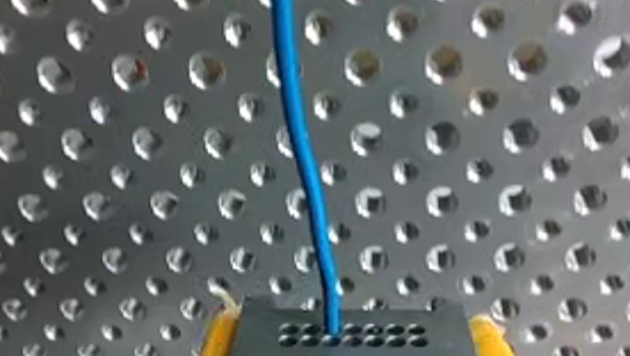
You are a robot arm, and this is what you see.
[request] How far does the camera sit from the table at 601,170?
[reply] The depth of the table at 601,170 is 18.1 cm.
[request] Is the point at 28,163 nearer the camera than the point at 564,28 is?
[reply] nope
[request] Less than 10 cm between the lens and the point at 542,249?
[reply] nope
[request] I want the one farther from the camera, the point at 243,44 or the point at 564,345.
[reply] Depth comparison of the point at 243,44 and the point at 564,345: the farther is the point at 564,345.
